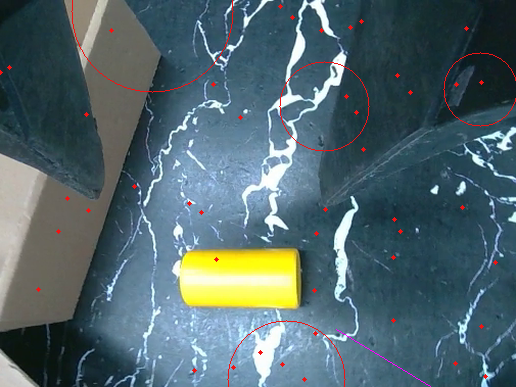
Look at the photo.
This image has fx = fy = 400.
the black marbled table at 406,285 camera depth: 19.8 cm
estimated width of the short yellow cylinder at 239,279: 2.8 cm
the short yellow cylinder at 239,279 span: 6.0 cm
